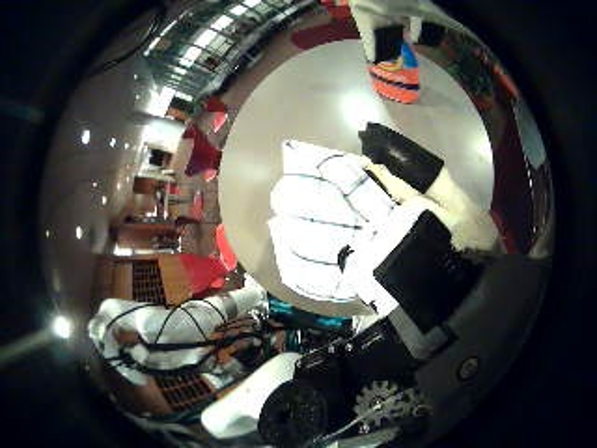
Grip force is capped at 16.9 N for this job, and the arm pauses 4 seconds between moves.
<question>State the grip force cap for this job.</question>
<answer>16.9 N</answer>
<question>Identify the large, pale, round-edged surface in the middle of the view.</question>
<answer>It is a round table.</answer>
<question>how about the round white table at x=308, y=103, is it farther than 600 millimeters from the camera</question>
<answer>No.</answer>
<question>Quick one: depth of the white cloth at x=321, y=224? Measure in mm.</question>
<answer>Approx. 183 millimeters.</answer>
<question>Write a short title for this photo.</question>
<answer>Fisheye view of a robot workspace</answer>
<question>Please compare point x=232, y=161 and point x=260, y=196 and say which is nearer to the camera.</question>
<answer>Point x=260, y=196.</answer>
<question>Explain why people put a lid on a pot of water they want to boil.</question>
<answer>A lid keeps heat and steam in, so the water boils sooner.</answer>
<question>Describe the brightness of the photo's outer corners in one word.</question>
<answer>Dark</answer>
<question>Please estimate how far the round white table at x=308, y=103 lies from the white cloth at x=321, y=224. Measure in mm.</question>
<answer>Approx. 387 millimeters.</answer>
